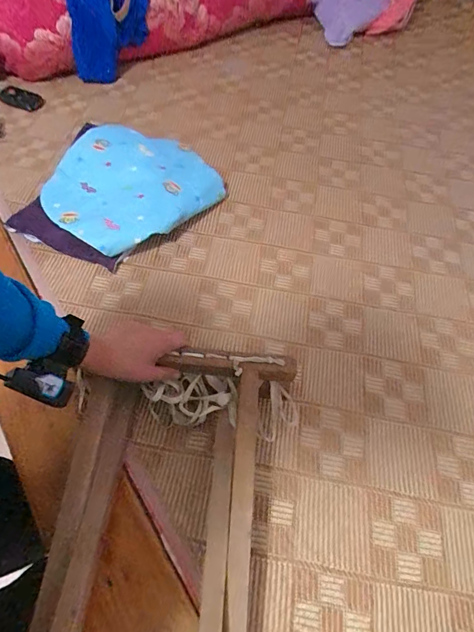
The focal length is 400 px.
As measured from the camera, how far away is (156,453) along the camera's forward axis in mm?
582

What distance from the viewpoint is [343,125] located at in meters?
1.079

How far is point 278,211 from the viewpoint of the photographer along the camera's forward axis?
892 millimetres

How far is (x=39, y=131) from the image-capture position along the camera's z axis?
0.969 metres

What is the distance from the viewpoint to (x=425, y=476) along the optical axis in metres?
0.588

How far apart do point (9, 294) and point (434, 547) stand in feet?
2.022

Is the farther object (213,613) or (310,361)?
(310,361)

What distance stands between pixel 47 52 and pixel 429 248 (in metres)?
1.053

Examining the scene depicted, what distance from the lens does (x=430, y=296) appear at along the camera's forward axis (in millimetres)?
778

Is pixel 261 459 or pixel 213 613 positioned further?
pixel 261 459

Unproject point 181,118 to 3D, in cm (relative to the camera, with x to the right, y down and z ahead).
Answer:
(-15.4, -54.8, 109.6)

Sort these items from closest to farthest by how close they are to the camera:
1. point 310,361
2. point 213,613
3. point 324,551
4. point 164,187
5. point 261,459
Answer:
point 213,613 → point 324,551 → point 261,459 → point 310,361 → point 164,187

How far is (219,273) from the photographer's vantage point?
2.537 ft

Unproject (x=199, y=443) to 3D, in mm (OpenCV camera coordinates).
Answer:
(-56, 191, 593)

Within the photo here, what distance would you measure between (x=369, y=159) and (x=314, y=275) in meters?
0.424

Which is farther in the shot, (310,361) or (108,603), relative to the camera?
(310,361)

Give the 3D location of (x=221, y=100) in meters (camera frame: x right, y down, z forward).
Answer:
(-0.046, -0.620, 1.142)

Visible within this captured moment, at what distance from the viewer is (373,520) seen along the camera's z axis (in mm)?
551

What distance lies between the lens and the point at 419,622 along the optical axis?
0.491 m

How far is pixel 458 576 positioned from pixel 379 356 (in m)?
0.326

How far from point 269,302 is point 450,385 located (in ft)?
1.130

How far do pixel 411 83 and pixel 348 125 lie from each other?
25.6 centimetres

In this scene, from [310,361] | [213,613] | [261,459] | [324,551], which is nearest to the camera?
[213,613]
